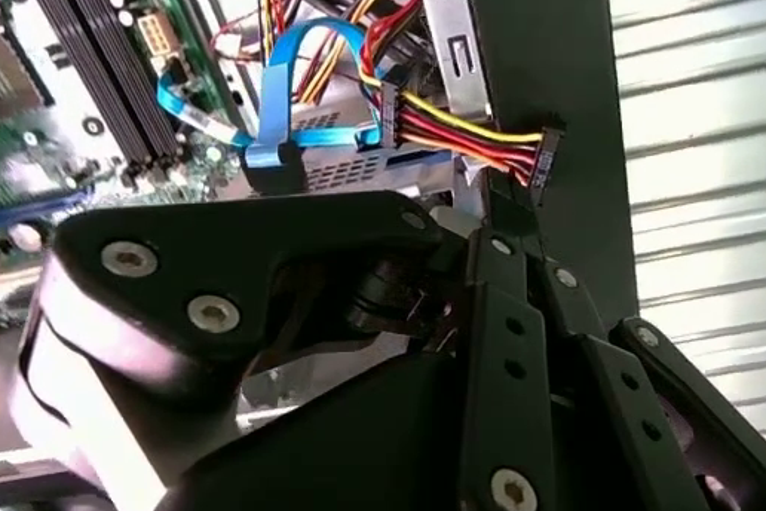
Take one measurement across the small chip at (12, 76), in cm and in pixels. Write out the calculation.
Real size ≈ 4.0 cm
Edges: (12, 48), (12, 116)
Size in the image = 116 - 48 = 68 px
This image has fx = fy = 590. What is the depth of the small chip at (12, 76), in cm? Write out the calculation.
Distance from the camera = focal length × real size / size in the image = 590 × 4.0 / 68 = 34.7 cm
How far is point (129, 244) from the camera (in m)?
0.075
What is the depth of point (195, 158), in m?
0.350
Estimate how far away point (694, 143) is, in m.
0.364
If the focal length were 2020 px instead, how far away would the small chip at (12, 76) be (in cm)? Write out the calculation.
Distance from the camera = focal length × real size / size in the image = 2020 × 4.0 / 68 = 118.8 cm
